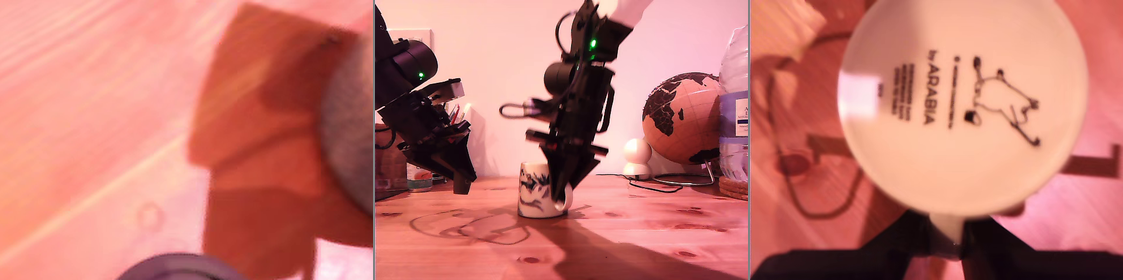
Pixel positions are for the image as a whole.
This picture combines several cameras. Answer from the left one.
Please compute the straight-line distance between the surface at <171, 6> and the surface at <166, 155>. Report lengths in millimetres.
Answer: About 62 millimetres
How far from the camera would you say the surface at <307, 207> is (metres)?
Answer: About 0.21 metres
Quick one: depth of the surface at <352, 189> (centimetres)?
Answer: About 20 centimetres
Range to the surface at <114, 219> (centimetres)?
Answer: About 20 centimetres
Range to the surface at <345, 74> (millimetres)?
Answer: About 200 millimetres
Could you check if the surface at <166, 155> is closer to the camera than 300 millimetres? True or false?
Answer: True
